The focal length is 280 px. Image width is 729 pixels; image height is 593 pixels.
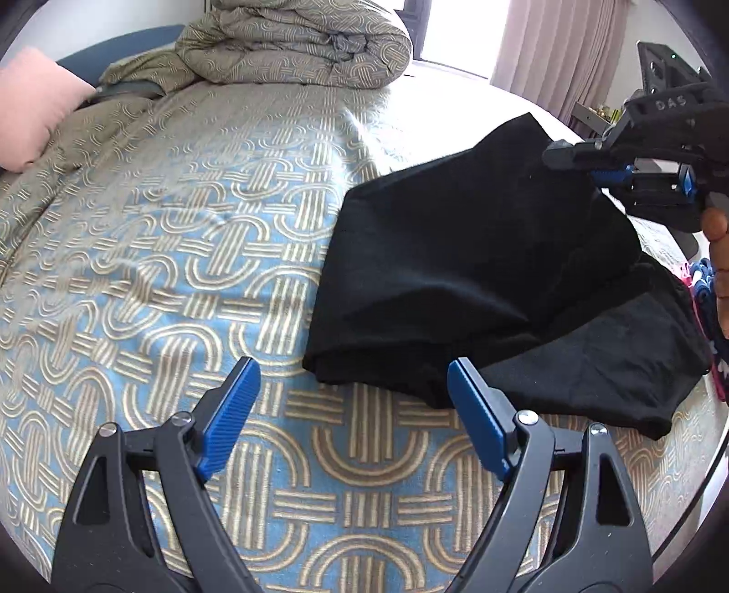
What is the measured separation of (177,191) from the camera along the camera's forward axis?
251 mm

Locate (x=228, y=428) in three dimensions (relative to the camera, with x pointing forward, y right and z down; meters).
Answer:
(0.079, -0.041, 0.045)

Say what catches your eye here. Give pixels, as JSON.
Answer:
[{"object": "pink pillow", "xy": [32, 105]}, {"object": "black pants", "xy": [479, 255]}, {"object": "rolled duvet", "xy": [296, 41]}]

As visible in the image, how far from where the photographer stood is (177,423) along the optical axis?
6.6 cm

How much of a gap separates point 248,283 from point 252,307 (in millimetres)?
22

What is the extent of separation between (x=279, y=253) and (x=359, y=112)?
369mm

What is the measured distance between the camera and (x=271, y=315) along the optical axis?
6.94 inches

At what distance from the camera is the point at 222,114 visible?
396mm

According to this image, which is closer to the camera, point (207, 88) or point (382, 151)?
point (382, 151)

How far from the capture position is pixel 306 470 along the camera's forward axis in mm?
121

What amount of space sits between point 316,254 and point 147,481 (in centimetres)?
19.7

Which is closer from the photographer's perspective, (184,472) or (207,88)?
(184,472)

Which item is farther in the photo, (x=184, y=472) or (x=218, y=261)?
(x=218, y=261)

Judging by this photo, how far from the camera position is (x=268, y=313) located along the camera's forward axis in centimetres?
17.7

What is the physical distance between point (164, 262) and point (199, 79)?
2.526 ft

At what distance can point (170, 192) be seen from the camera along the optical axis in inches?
9.86

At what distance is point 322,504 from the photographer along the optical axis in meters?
0.11

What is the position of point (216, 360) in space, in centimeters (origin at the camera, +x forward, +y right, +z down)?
(15.2, -8.3, 4.2)
